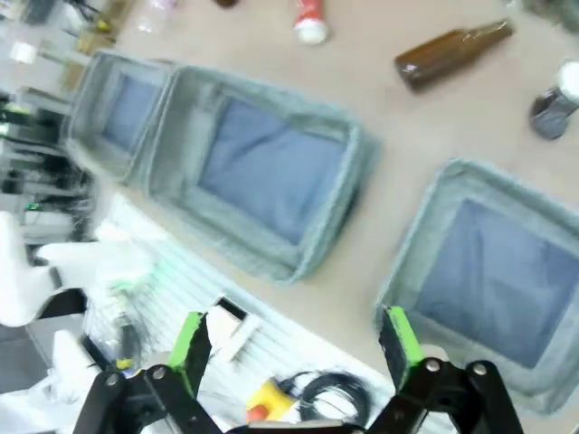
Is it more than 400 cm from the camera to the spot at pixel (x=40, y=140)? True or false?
false
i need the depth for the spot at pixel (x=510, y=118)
34.7 cm
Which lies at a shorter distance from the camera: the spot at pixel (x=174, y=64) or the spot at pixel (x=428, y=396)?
the spot at pixel (x=428, y=396)
